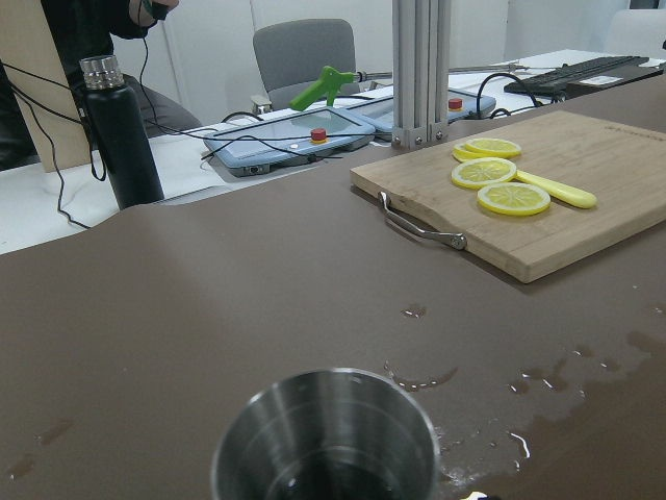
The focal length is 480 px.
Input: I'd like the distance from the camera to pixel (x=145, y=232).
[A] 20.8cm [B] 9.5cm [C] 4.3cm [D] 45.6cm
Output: D
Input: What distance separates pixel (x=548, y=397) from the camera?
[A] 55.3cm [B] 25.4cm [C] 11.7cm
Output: B
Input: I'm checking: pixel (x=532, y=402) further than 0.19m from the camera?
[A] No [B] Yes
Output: B
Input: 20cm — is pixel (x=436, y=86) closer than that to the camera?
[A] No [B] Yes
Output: A
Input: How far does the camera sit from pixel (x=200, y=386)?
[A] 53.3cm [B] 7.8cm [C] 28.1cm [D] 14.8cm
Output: C
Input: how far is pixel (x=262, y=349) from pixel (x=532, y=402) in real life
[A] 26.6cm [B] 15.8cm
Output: B
